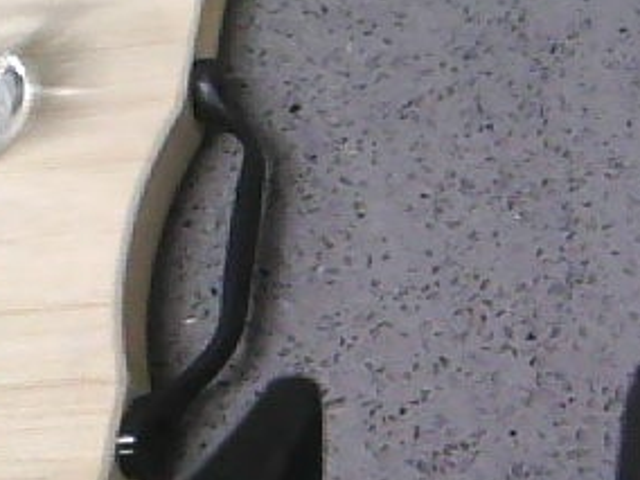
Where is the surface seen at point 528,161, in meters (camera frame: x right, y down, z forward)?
(0.052, -0.019, 0.272)

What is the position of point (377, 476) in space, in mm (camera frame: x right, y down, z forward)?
(13, 50, 240)

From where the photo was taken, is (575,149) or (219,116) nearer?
(575,149)

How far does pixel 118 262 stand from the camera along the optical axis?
267 millimetres

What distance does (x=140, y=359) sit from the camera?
25.9 centimetres

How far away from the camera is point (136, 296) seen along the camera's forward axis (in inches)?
10.54

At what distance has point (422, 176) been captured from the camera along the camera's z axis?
278 millimetres

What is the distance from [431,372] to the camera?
24.9 cm

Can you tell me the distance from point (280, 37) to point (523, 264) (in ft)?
0.347

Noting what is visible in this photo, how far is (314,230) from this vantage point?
10.93 inches

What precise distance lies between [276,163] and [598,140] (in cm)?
8.4

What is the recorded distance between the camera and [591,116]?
27.4cm

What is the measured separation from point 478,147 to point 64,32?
121 mm

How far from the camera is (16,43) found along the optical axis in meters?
0.318

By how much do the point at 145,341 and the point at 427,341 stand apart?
6.6 cm

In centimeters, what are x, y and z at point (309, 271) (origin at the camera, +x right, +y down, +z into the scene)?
(-0.2, 0.8, 27.2)

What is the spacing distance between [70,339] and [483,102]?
0.115m

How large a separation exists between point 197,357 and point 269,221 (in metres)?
0.044

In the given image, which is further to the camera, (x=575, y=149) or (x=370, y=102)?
(x=370, y=102)

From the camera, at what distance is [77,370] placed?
254 millimetres
